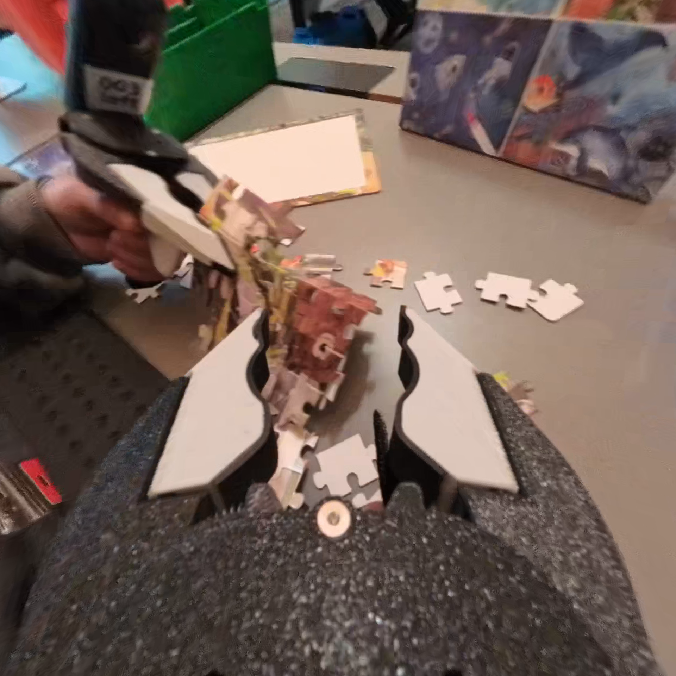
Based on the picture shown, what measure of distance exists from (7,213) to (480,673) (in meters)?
0.37

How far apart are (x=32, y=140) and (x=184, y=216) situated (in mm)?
721

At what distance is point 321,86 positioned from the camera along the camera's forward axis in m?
0.51

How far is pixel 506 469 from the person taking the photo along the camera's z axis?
0.06 meters

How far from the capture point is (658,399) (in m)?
0.19

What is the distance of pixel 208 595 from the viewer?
0.140 feet

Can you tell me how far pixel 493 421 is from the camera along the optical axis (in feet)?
0.24

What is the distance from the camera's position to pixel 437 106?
353 mm

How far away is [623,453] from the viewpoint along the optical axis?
17.6 cm

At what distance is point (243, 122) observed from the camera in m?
0.48

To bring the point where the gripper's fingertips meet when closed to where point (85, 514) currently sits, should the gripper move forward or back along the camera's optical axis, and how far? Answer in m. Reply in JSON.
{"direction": "back", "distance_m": 0.096}

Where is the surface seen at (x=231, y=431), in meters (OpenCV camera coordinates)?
(-0.027, 0.024, 0.072)

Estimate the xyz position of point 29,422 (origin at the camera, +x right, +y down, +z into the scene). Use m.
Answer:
(-0.251, 0.069, 0.230)

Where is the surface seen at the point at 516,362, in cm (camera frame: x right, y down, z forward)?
(13.5, 1.8, 21.3)

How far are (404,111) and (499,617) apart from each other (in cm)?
49.4

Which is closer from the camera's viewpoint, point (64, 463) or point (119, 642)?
point (119, 642)

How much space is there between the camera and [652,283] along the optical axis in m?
0.23

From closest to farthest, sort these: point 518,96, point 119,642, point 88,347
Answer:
point 119,642 < point 88,347 < point 518,96

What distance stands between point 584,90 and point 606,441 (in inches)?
12.18

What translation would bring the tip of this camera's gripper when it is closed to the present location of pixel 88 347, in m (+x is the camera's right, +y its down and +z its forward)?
(-0.228, 0.024, 0.108)

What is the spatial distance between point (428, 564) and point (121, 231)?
0.922 ft

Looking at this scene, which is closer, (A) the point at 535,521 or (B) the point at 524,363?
(A) the point at 535,521

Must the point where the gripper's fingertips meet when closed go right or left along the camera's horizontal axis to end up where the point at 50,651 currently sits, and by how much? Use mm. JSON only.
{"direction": "left", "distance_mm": 40}

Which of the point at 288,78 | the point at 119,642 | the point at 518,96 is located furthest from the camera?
the point at 288,78

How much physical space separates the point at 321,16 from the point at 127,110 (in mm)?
2628

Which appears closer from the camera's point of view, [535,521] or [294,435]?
[535,521]

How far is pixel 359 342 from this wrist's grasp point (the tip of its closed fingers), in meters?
0.09
